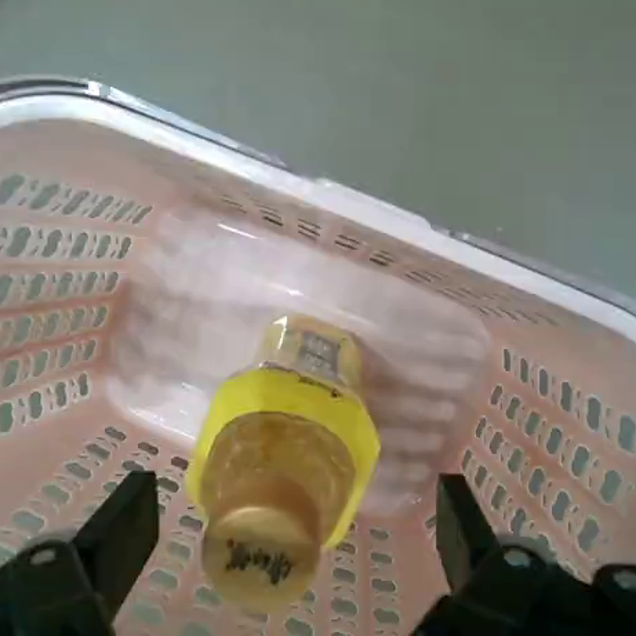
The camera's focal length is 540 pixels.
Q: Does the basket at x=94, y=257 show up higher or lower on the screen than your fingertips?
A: higher
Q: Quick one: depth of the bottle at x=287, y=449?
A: 16.0 cm
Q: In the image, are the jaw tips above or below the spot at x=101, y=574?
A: above
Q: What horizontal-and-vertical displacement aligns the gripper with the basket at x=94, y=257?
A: 11.9 cm left, 6.3 cm up
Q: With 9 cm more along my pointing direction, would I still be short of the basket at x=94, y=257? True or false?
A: true
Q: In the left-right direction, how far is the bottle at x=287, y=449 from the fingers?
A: 0.4 cm left
